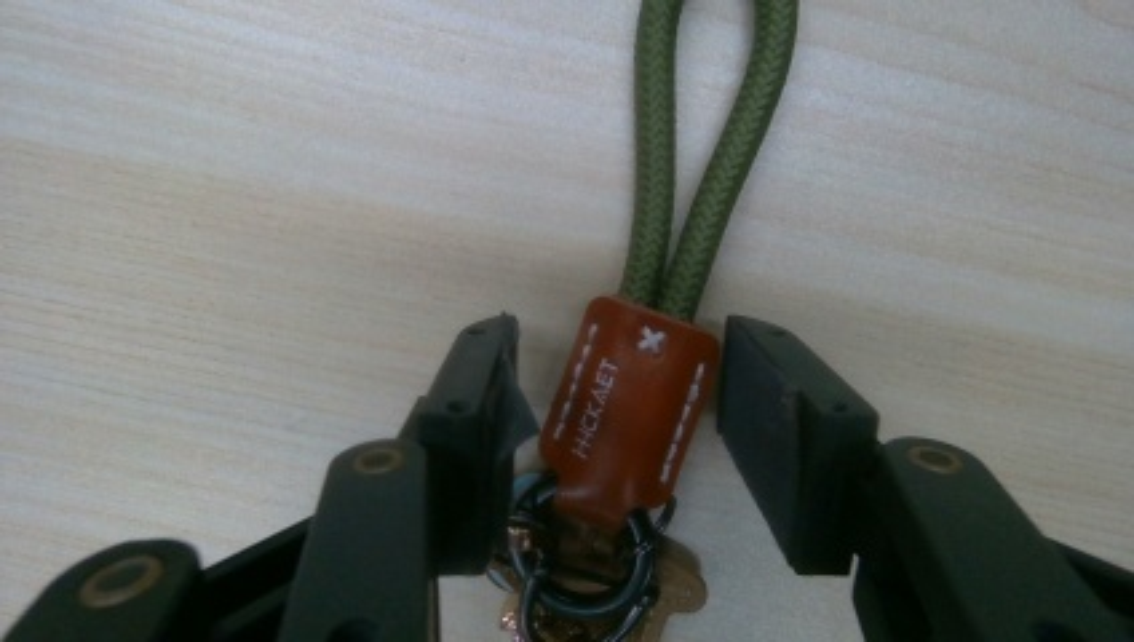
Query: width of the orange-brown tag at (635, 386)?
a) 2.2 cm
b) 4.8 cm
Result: a) 2.2 cm
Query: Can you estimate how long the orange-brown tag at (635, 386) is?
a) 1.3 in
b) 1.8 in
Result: a) 1.3 in
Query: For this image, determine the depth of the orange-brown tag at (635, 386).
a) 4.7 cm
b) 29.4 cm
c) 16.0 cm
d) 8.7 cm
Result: d) 8.7 cm
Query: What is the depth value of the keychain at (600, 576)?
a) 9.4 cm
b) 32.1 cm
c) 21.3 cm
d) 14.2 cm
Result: a) 9.4 cm
